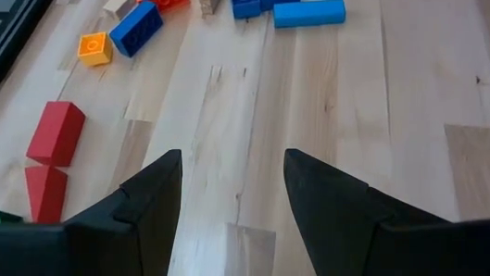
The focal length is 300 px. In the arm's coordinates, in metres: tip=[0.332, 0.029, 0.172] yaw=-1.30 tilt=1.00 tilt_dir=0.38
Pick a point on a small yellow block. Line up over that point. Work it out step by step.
Small yellow block: pixel (95, 49)
Going straight down, the gripper lands at: (254, 255)
Offset right in the image: about -0.163 m
Offset up in the image: about 0.222 m
Image right, in the arm's axes = (cos(yaw), sin(yaw)) = (cos(-1.30), sin(-1.30)) = (0.267, -0.964)
Image up, in the arm's axes = (-sin(yaw), cos(yaw)) = (0.964, 0.267)
Move = offset right * image right + offset up * image up = -0.163 * (0.267, -0.964) + 0.222 * (0.964, 0.267) = (0.170, 0.216) m
Target = tip + move = (0.332, 0.029) + (0.170, 0.216) = (0.502, 0.245) m
Distance to move = sqrt(0.170^2 + 0.216^2) = 0.275 m
Lined up already (within 0.02 m)? 0.275 >= 0.02, so no
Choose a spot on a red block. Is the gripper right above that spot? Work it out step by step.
Red block: pixel (52, 146)
Going straight down, the gripper lands at: (254, 255)
Offset right in the image: about -0.181 m
Offset up in the image: about 0.094 m
Image right, in the arm's axes = (cos(yaw), sin(yaw)) = (cos(-1.30), sin(-1.30)) = (0.267, -0.964)
Image up, in the arm's axes = (-sin(yaw), cos(yaw)) = (0.964, 0.267)
Move = offset right * image right + offset up * image up = -0.181 * (0.267, -0.964) + 0.094 * (0.964, 0.267) = (0.042, 0.200) m
Target = tip + move = (0.332, 0.029) + (0.042, 0.200) = (0.374, 0.229) m
Distance to move = sqrt(0.042^2 + 0.200^2) = 0.204 m
Lined up (within 0.02 m)? 0.204 >= 0.02, so no
